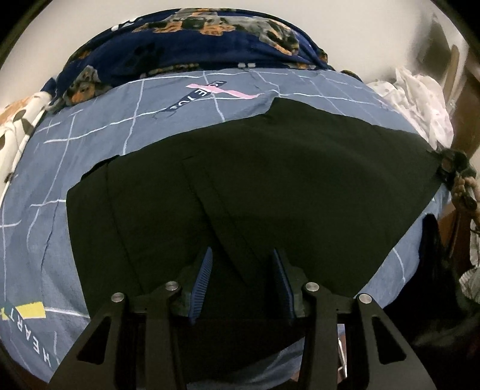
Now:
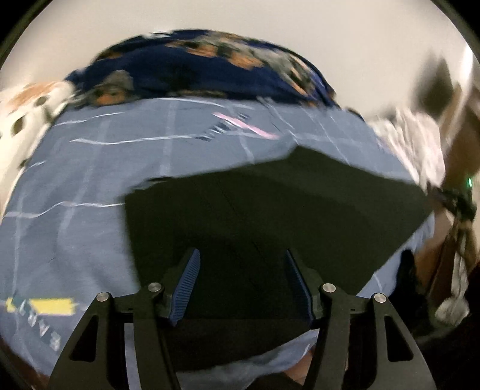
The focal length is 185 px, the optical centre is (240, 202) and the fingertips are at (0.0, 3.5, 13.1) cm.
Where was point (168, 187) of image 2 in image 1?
[114, 168]
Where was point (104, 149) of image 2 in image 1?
[72, 144]
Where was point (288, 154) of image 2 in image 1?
[268, 110]
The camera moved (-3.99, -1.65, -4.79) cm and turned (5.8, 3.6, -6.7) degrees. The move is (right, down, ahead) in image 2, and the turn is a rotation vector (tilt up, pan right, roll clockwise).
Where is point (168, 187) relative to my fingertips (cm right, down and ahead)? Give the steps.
In image 1: (114, 168)
Lens distortion: too large to triangulate
Estimated depth ≈ 19.5 cm
Right of the camera ≈ -8.1 cm
Down from the camera ≈ -1.7 cm
From the fingertips = (right, down, depth) − fingertips = (-8.1, -1.7, 19.5) − (0.0, 3.5, 13.1) = (-8.1, -5.2, 6.4) cm
Would the fingertips close on that exact spot? no
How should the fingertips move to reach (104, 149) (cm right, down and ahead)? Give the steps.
In image 1: (72, 144)
Lens distortion: too large to triangulate
Estimated depth ≈ 22.1 cm
Right of the camera ≈ -21.1 cm
Down from the camera ≈ -8.2 cm
From the fingertips = (right, down, depth) − fingertips = (-21.1, -8.2, 22.1) − (0.0, 3.5, 13.1) = (-21.1, -11.7, 9.0) cm
Would the fingertips close on that exact spot? no
